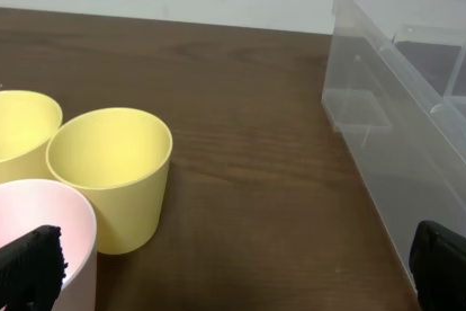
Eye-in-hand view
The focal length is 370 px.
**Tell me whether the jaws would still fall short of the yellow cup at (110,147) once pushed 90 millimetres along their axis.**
yes

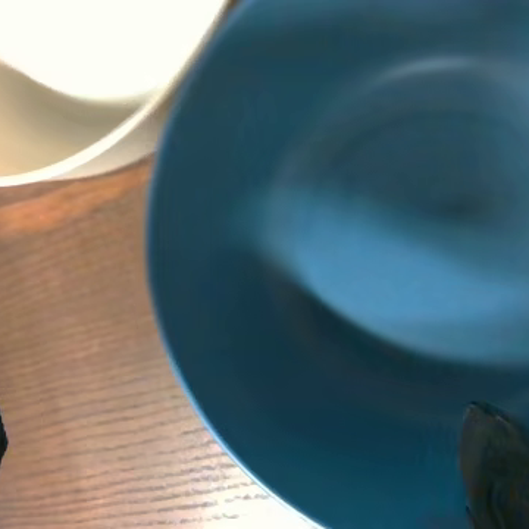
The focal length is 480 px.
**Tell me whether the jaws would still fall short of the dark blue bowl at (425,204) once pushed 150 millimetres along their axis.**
no

